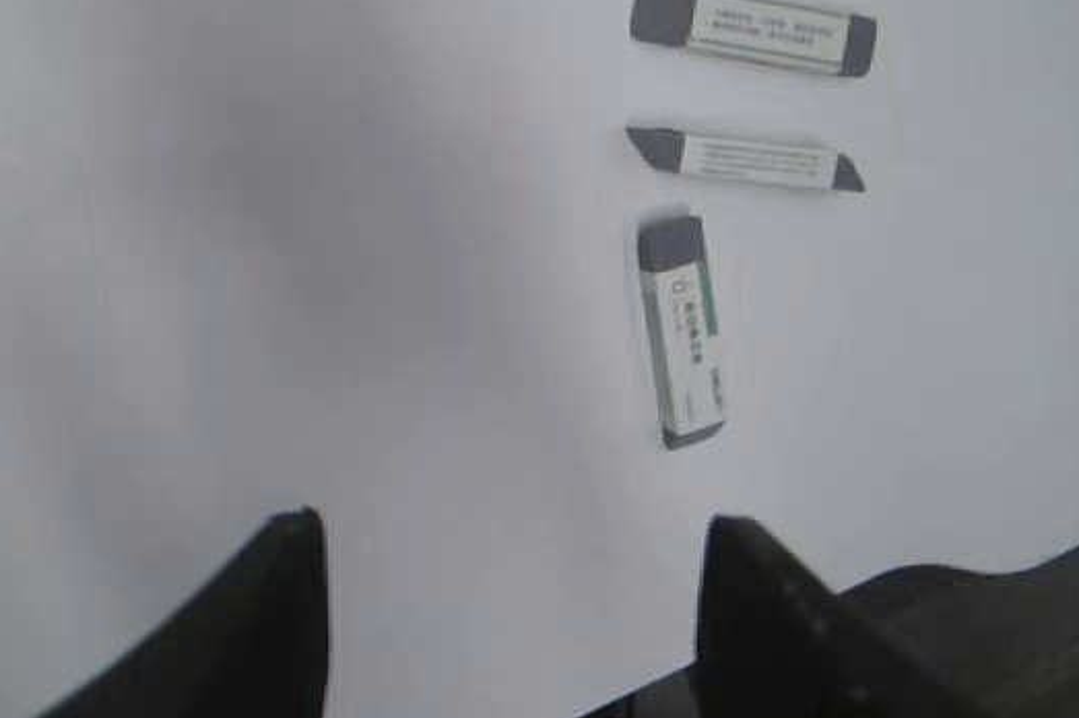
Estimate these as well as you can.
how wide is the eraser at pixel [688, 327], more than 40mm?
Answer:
no
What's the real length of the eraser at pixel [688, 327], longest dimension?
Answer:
I'd guess 62mm.
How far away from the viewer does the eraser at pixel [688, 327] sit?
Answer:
Somewhere near 262mm.
